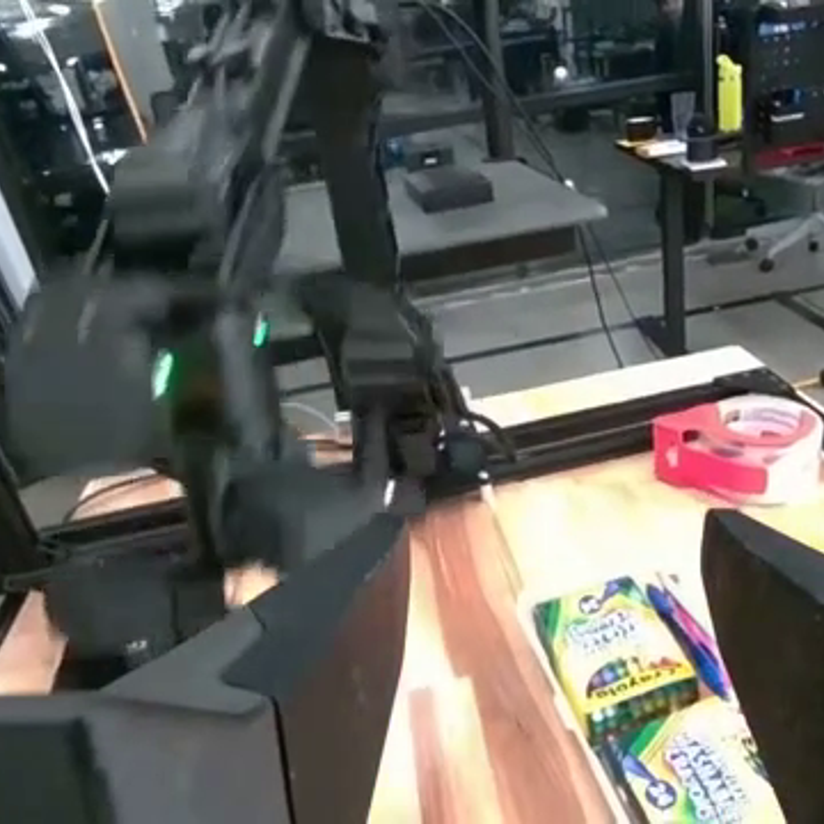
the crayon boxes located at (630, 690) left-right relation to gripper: right
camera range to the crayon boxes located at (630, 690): 435mm
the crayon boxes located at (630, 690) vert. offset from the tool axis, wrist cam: down: 251mm
